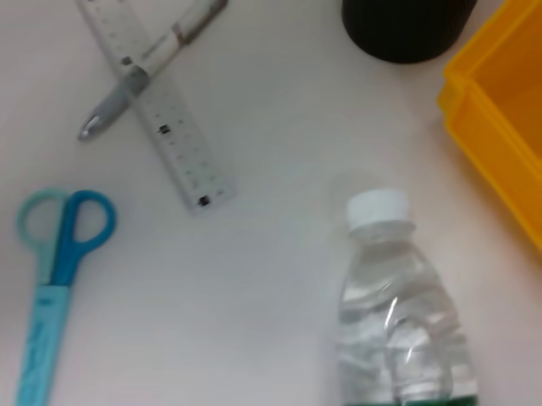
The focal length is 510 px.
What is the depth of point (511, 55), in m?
0.260
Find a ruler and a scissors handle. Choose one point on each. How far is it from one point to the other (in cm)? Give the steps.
Ruler: pixel (178, 139), depth ~ 30.5 cm
Scissors handle: pixel (72, 249), depth ~ 28.0 cm
Offset in the image plane ~ 8.2 cm
Depth offset = 30.5 - 28.0 = 2.5 cm
Straight-line distance = sqrt(offset in the image plane**2 + depth offset**2) = sqrt(8.2**2 + 2.5**2) = 8.6 cm
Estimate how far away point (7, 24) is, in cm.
33.2
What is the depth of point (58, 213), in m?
0.289
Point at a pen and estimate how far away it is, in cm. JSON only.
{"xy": [113, 107], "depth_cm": 30.7}
